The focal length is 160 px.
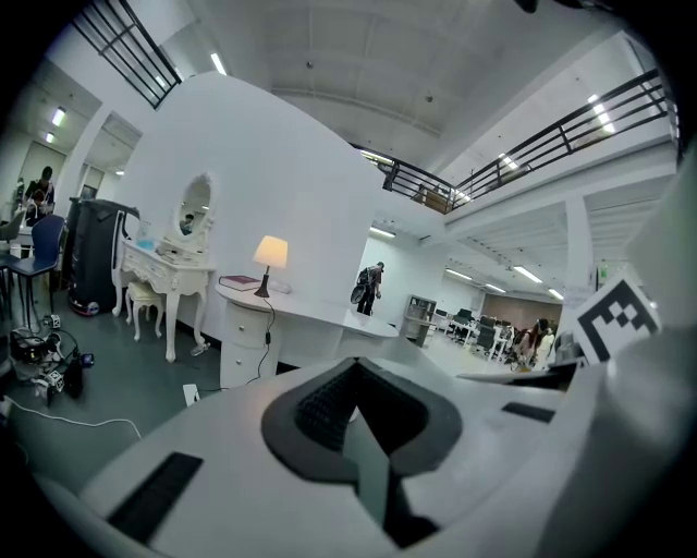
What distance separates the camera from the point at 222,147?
1191mm

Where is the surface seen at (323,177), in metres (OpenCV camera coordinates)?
(-0.250, -0.913, 1.347)

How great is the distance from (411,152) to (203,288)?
22.394ft

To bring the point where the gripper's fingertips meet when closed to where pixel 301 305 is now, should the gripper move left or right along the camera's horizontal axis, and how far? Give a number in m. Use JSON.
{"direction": "left", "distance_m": 0.329}

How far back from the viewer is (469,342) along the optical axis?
15.983 feet

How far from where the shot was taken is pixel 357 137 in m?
4.961

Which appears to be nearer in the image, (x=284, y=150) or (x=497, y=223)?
(x=284, y=150)

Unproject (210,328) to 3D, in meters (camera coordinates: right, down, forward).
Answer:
(-1.348, 0.487, 1.260)

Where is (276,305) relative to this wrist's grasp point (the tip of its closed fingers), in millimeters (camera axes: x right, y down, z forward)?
(-421, 99, 740)

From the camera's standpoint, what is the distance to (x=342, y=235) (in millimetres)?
1391

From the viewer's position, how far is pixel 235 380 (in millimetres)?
801

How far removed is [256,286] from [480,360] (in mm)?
5455

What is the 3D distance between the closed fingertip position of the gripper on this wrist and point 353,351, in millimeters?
928

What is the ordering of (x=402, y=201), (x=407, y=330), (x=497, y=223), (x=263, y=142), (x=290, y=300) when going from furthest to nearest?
(x=407, y=330) > (x=402, y=201) > (x=497, y=223) > (x=263, y=142) > (x=290, y=300)

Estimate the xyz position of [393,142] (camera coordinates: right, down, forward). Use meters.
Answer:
(1.460, -4.720, 4.692)

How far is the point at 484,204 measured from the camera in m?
2.037

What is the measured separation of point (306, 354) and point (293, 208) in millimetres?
1297

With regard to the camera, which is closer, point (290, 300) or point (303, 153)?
point (290, 300)

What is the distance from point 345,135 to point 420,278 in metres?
5.733

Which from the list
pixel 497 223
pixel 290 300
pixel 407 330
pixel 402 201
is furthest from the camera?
pixel 407 330

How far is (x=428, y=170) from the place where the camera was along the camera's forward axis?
15.348 ft

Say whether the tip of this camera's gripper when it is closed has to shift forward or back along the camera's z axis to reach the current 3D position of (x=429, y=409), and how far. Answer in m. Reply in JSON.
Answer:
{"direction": "back", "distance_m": 0.056}

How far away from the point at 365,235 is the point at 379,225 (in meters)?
2.707

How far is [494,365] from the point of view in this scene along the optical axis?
10.917ft

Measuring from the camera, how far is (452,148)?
3431 mm

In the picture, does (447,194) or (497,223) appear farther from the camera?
(447,194)

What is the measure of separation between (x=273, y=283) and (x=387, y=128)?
5969mm
